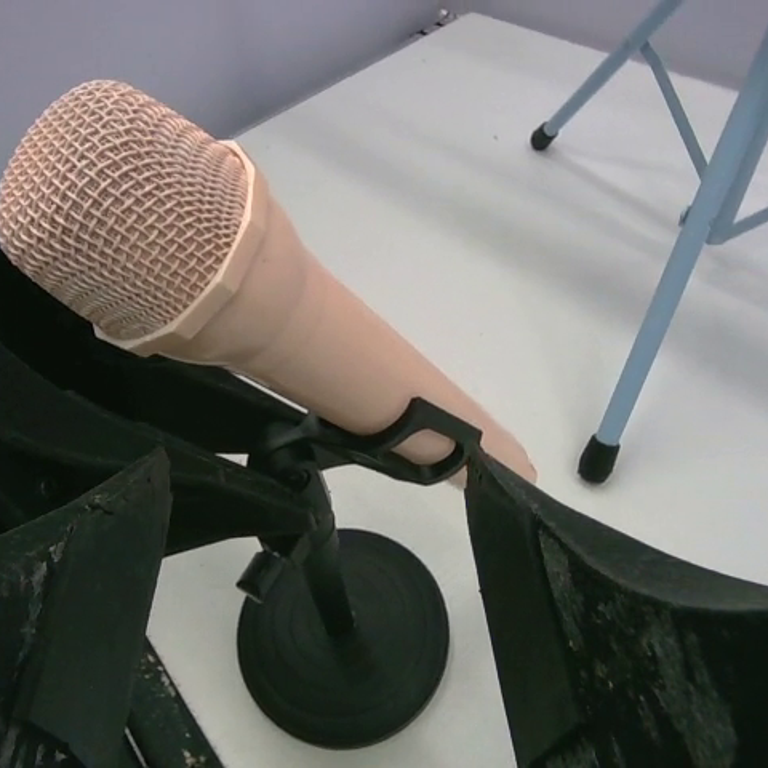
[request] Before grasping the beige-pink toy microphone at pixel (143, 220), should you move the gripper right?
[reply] No.
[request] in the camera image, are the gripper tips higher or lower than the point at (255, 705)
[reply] In the camera image, the gripper tips appear higher than the point at (255, 705).
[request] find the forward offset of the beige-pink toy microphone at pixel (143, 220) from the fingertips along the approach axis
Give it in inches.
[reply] Still 0.6in.
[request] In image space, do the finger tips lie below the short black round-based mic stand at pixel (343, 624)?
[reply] No.
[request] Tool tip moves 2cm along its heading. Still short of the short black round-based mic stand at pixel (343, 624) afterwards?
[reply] Yes.
